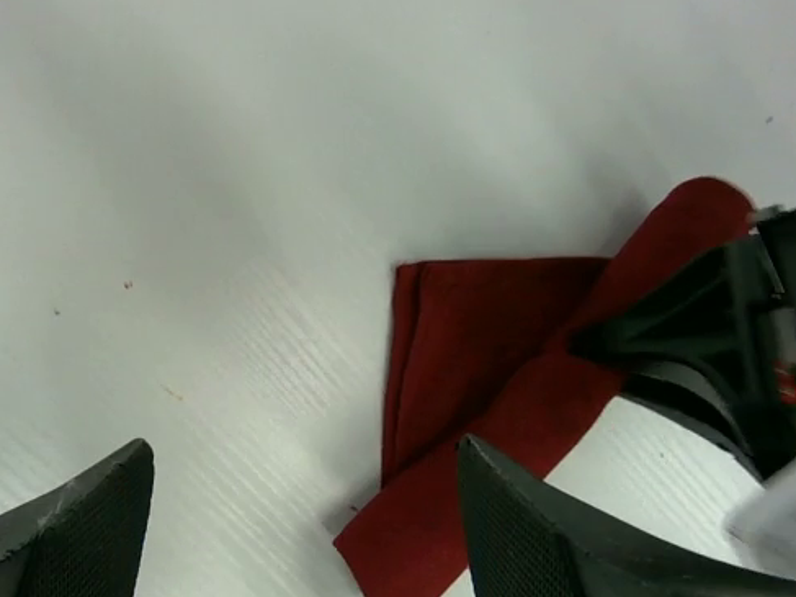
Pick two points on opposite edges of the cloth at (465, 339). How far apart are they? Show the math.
True size ~ 11.2 cm
Opposite edges: (394, 281), (581, 434)
Apparent size = sqrt((581 - 394)**2 + (434 - 281)**2) = 242 px
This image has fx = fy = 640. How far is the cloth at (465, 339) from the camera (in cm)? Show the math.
Depth = focal length * true size / apparent size = 640 * 11.2 / 242 = 29.6 cm
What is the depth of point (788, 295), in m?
0.21
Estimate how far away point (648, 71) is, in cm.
34.4
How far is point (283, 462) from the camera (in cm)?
28.0
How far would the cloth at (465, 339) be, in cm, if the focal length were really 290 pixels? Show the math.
Depth = focal length * true size / apparent size = 290 * 11.2 / 242 = 13.4 cm
